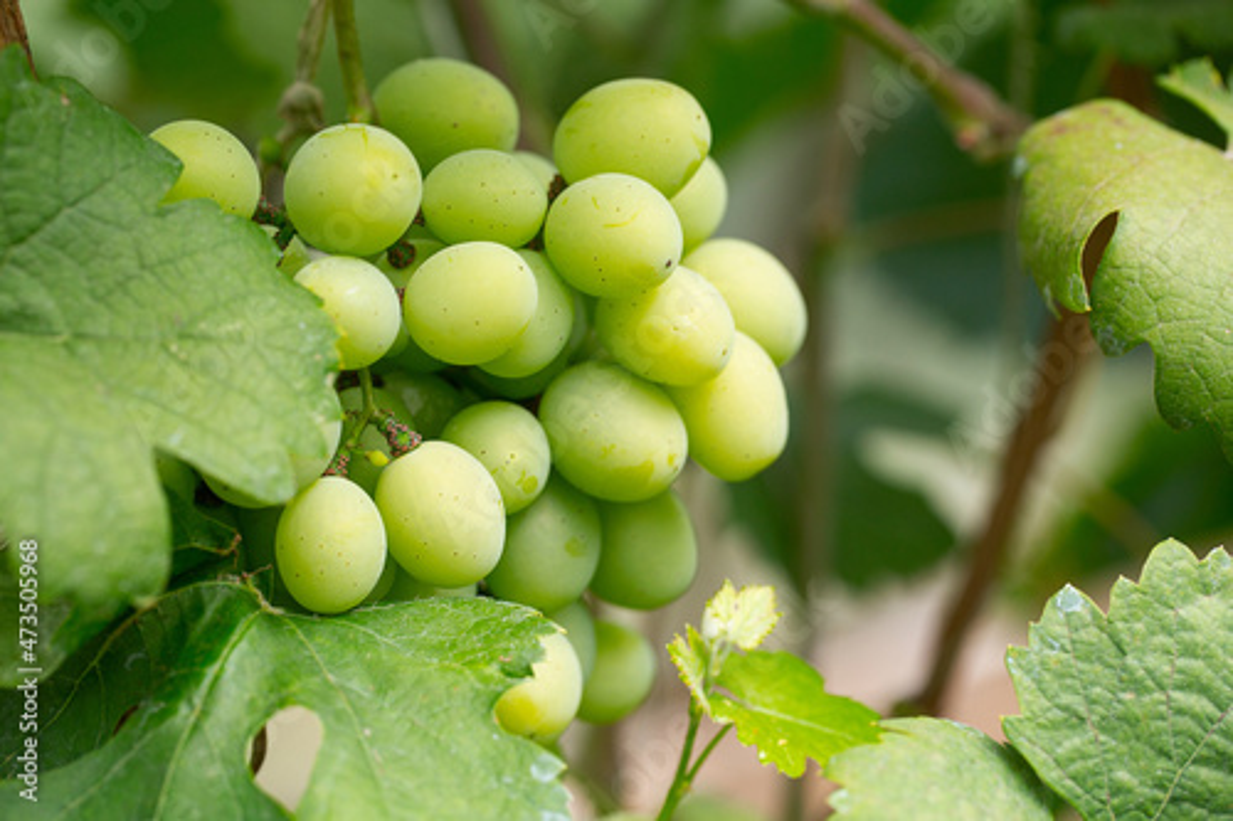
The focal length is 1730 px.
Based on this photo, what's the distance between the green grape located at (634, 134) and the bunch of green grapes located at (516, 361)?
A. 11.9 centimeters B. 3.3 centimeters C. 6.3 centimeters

B.

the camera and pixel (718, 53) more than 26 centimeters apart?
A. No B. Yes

B.

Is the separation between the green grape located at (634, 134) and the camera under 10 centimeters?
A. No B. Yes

A.

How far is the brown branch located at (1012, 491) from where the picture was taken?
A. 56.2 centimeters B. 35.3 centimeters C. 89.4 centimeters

B.

